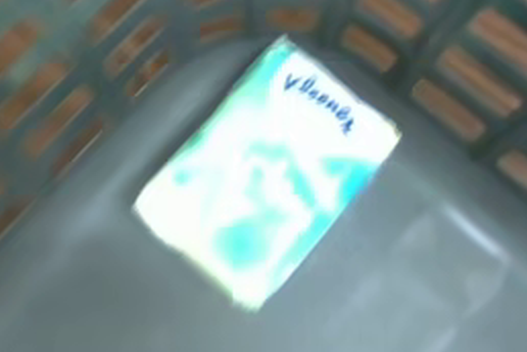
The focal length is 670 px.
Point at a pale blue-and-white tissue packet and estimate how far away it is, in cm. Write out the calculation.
Position in the image: (268, 174)
Endpoints: (191, 261), (343, 85)
Size in pixels = sqrt((343 - 191)**2 + (261 - 85)**2) = 233 px
Physical size ~ 7.6 cm
Distance = focal length * physical size / size in pixels = 670 * 7.6 / 233 = 21.9 cm
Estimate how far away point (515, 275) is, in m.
0.225
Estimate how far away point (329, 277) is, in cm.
23.1
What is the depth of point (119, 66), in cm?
20.4
